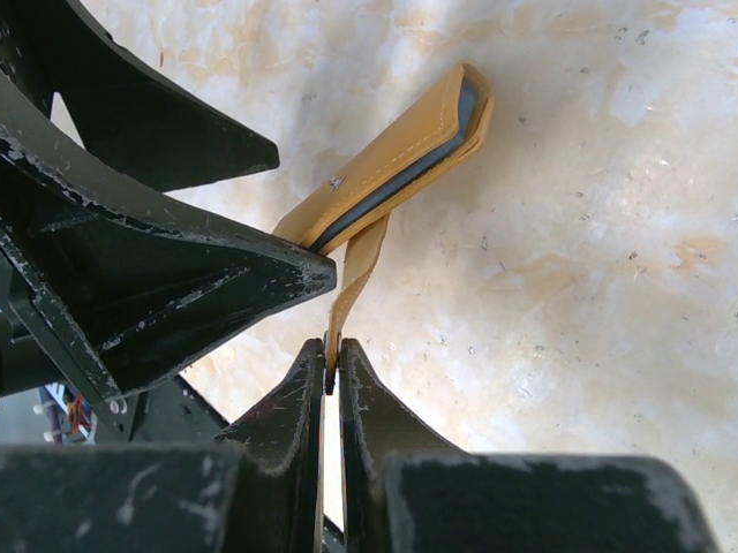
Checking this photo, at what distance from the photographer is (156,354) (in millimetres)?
153

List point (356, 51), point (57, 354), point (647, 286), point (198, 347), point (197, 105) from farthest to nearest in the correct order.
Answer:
1. point (356, 51)
2. point (197, 105)
3. point (647, 286)
4. point (198, 347)
5. point (57, 354)

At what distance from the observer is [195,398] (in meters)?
0.327

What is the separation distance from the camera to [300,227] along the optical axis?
0.175 meters

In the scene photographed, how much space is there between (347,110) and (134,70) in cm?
9.3

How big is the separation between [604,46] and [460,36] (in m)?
0.055

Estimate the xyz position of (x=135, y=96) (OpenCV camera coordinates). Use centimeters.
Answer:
(-9.0, -7.0, 18.8)

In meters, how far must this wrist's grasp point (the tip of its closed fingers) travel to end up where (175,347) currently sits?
0.052

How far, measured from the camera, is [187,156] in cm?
21.2

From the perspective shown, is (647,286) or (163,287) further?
(647,286)

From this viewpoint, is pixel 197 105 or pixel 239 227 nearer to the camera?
pixel 239 227

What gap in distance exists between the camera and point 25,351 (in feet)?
1.127

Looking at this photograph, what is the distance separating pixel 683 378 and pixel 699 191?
6.4 centimetres

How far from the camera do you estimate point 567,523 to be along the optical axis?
3.1 centimetres

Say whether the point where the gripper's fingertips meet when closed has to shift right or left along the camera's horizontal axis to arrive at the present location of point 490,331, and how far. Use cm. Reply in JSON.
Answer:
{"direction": "right", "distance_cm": 6.1}

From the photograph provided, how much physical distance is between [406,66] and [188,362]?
5.95 inches

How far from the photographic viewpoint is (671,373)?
0.580 feet

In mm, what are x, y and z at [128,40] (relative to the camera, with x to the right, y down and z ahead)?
(-157, -154, 317)

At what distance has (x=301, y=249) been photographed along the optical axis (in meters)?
0.163

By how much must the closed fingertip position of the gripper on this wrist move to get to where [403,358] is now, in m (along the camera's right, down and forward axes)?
(0.026, 0.017, 0.087)

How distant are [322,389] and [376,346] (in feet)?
0.468

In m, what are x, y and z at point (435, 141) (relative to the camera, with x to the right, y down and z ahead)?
(0.018, -0.038, 0.140)

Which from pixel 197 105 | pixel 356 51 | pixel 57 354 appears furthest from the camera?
pixel 356 51

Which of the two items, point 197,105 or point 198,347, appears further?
point 197,105

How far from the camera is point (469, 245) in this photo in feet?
0.691

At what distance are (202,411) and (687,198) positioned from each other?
0.288 meters

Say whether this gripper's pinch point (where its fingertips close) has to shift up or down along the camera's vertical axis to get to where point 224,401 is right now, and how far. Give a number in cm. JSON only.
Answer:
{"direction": "down", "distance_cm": 5.8}
